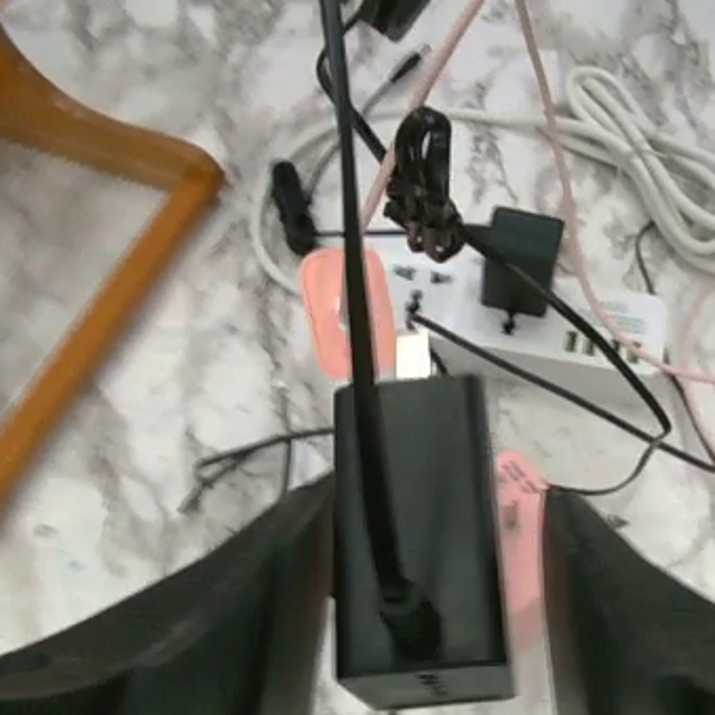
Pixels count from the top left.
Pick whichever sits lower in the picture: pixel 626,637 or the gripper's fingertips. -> pixel 626,637
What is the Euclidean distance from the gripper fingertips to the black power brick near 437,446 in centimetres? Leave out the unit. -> 2.5
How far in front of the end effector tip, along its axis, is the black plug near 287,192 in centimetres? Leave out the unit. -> 31.9
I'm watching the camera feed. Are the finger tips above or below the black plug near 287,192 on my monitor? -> below
